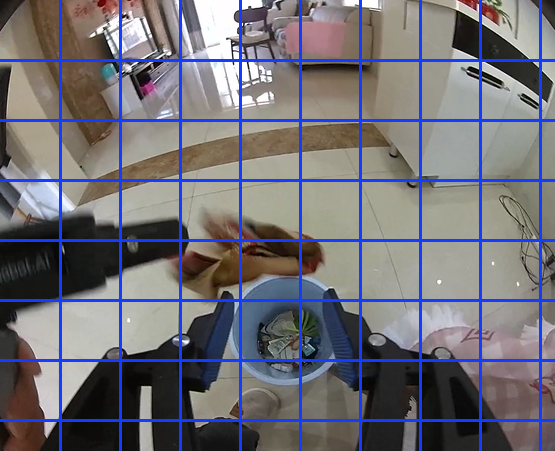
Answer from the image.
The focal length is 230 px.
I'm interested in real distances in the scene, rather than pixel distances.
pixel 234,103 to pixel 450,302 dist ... 1.869 meters.
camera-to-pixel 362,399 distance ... 0.504 meters.
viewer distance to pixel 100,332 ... 0.671 meters.
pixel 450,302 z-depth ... 0.628 meters.
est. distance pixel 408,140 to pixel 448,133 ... 0.232 meters.
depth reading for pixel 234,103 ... 1.633 meters.
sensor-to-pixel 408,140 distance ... 0.899 meters.
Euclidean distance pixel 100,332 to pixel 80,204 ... 1.041 meters.
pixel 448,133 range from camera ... 0.682 meters.
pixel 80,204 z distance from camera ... 1.196 meters.
